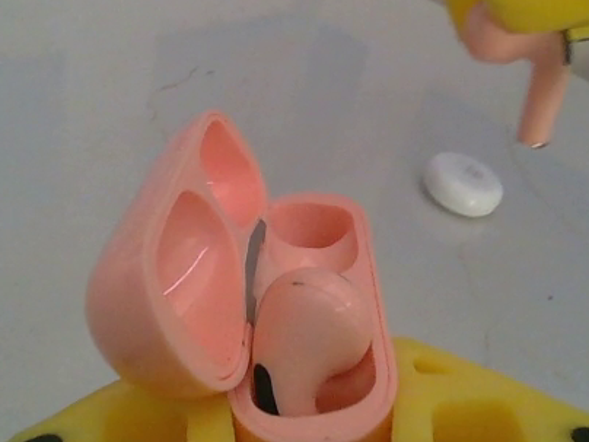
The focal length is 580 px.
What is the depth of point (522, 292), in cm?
30.6
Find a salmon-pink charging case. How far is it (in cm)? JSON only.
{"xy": [165, 298], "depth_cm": 6.1}
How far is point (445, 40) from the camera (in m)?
0.61
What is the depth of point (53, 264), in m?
0.24
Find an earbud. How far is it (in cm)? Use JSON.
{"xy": [314, 318], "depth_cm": 6.8}
